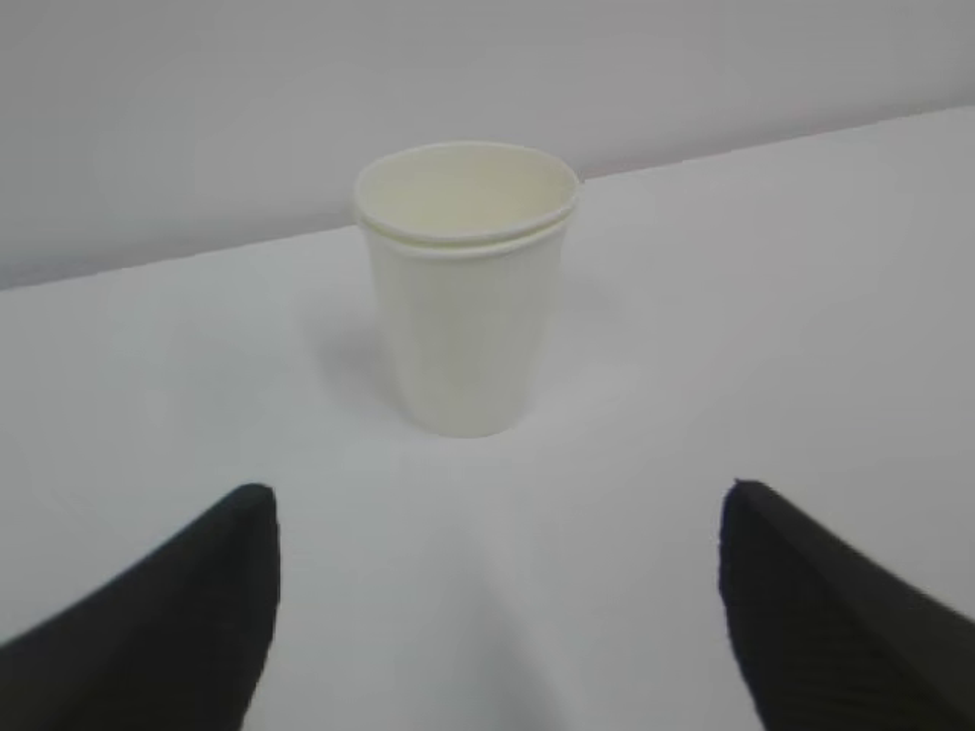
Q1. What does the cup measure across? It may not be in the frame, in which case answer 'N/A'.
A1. 2.4 in

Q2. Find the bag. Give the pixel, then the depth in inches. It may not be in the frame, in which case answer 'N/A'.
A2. N/A

